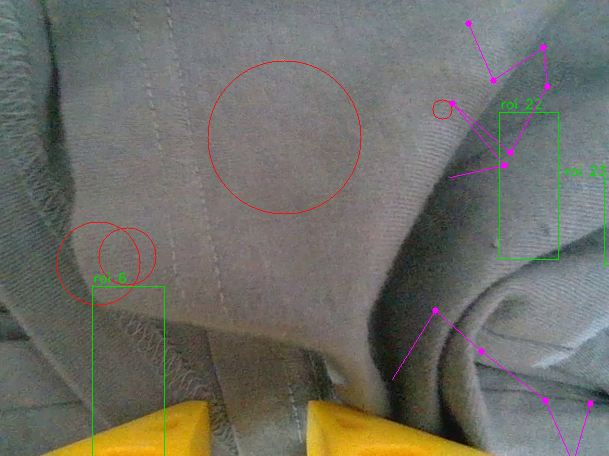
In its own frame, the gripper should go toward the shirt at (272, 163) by 0.2 centimeters right and 5.6 centimeters up.
